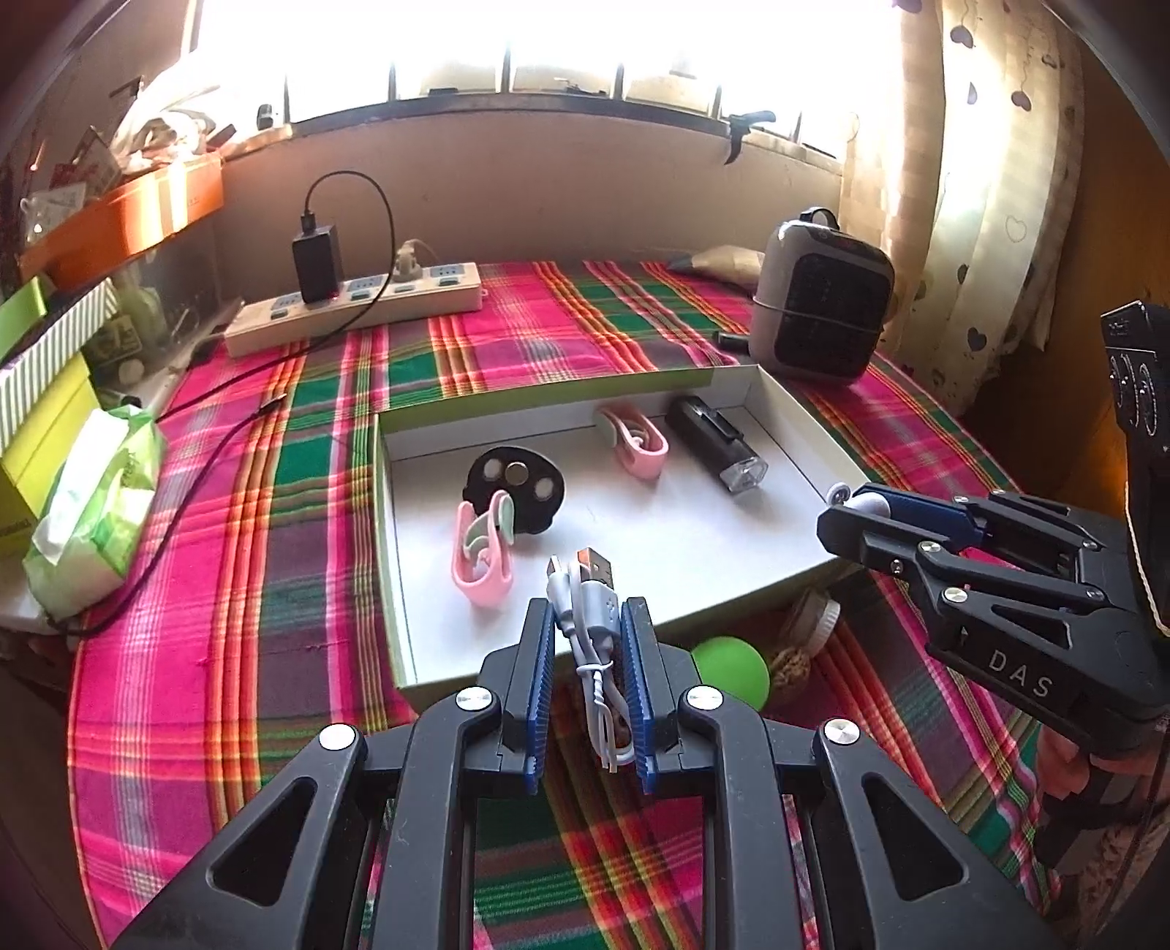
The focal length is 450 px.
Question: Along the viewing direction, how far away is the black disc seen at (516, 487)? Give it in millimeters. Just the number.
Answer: 207

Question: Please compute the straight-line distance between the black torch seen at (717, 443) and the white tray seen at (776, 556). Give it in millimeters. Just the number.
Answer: 70

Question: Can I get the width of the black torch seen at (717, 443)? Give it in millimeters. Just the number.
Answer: 27

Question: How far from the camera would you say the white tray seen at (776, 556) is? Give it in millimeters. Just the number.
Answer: 215

